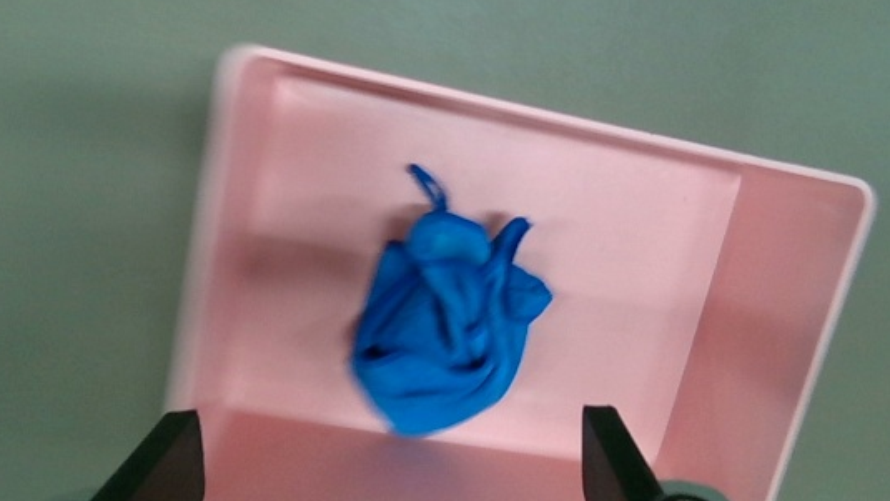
Question: The gripper tips — how far from the pink bin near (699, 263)? Reply in plain English.
Answer: 31.5 cm.

Question: Would the gripper have to move left or right to meet the blue cloth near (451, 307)? Reply in plain English.
Answer: Easy: right.

Question: After a 48 cm push forward along its pointing axis, is the end effector still shy of the blue cloth? (yes/no)
Answer: no

